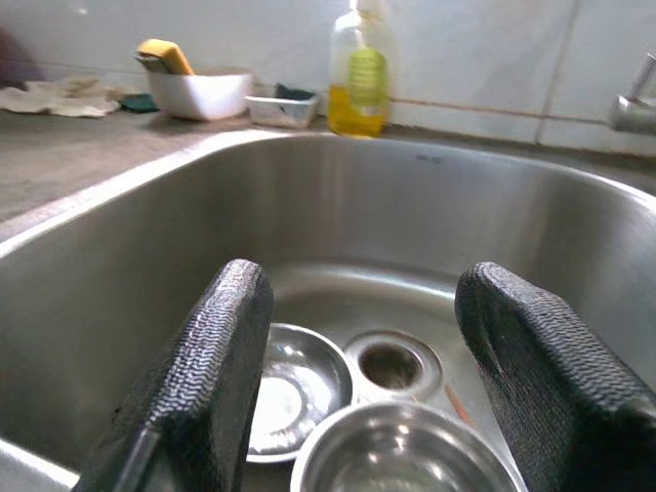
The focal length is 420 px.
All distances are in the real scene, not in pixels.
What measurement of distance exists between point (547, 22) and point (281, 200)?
1.098ft

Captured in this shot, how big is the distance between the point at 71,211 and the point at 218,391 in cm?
25.5

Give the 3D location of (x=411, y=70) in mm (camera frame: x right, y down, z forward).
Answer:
(98, -203, 488)

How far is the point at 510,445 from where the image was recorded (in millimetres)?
78

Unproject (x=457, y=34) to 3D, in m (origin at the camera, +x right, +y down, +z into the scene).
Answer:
(0.143, -0.230, 0.456)

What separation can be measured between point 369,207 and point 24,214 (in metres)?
0.336

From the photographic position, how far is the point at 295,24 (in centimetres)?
50.0

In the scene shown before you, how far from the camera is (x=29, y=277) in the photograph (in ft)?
0.755

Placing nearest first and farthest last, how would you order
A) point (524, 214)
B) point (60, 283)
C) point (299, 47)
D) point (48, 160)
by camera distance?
1. point (60, 283)
2. point (48, 160)
3. point (524, 214)
4. point (299, 47)

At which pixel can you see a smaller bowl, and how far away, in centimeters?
(406, 450), 32.6 centimeters

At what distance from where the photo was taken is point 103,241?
281 millimetres

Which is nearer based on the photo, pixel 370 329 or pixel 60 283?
pixel 60 283

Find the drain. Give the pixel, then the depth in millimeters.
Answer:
(388,364), 439 millimeters

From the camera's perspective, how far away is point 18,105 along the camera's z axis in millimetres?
513

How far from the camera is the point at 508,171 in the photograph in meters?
0.441

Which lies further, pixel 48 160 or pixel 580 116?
pixel 580 116

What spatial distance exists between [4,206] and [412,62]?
0.421 m

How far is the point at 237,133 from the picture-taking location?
0.448 m

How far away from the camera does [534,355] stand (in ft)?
0.223
